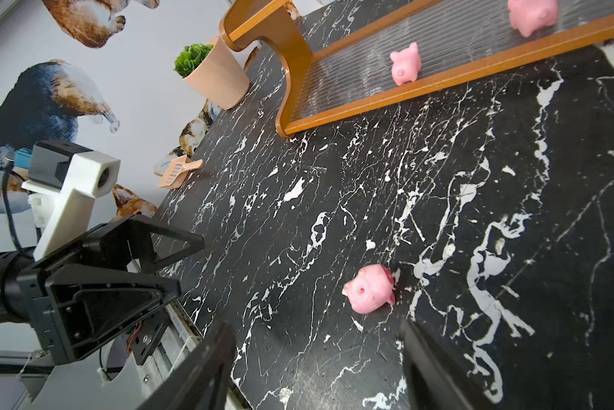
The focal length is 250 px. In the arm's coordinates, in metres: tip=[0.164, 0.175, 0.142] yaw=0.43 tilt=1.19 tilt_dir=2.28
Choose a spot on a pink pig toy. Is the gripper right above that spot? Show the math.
Pink pig toy: pixel (533, 7)
Going straight down, the gripper lands at: (420, 361)
Gap right in the image ≈ 0.170 m
Gap up in the image ≈ 0.241 m
Image right, in the arm's axes = (cos(yaw), sin(yaw)) = (cos(0.43), sin(0.43)) = (0.909, 0.417)
Image up, in the arm's axes = (-sin(yaw), cos(yaw)) = (-0.417, 0.909)
Move = gap right * image right + gap up * image up = 0.170 * (0.909, 0.417) + 0.241 * (-0.417, 0.909) = (0.054, 0.290) m
Goal = tip + move = (0.164, 0.175) + (0.054, 0.290) = (0.218, 0.465) m
Distance to move = sqrt(0.054^2 + 0.290^2) = 0.295 m
Lined up (within 0.02 m)? 0.295 >= 0.02, so no
